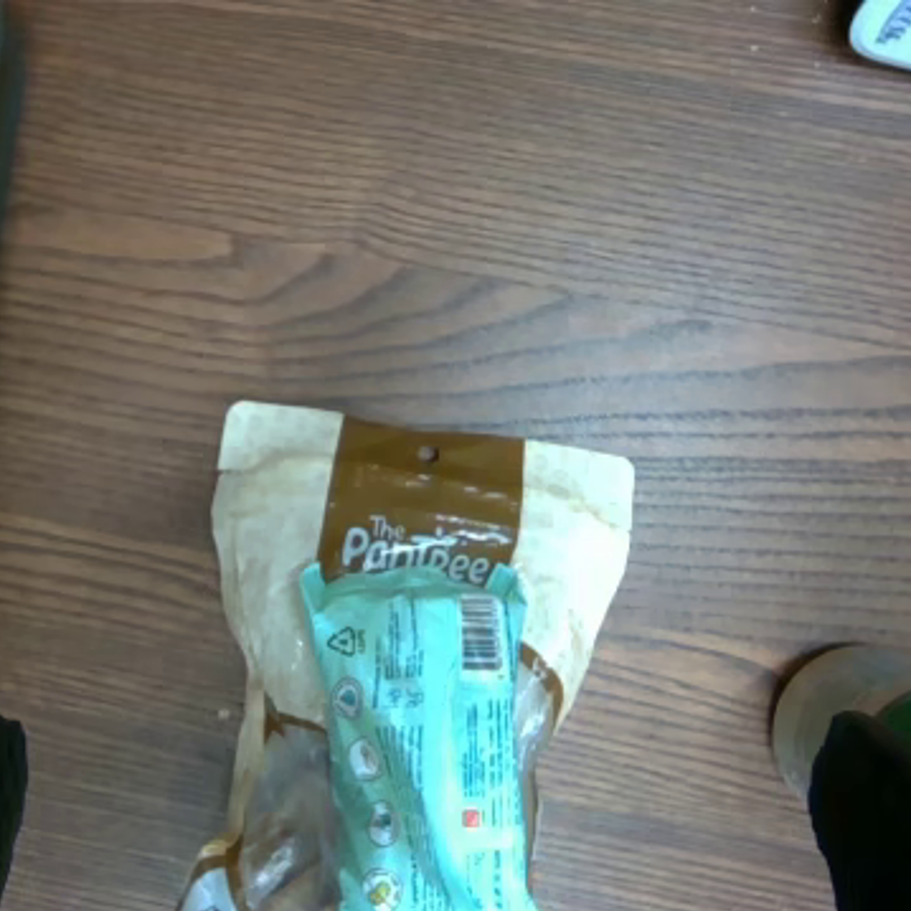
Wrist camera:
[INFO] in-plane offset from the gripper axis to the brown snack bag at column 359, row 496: 1.7 centimeters to the left, then 6.8 centimeters down
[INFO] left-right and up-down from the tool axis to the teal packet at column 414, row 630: 0.2 centimeters to the right, then 9.5 centimeters down
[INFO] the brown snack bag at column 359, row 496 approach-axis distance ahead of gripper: 18.6 centimeters
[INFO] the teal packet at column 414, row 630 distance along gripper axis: 14.4 centimeters
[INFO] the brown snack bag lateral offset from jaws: 1.7 centimeters to the left
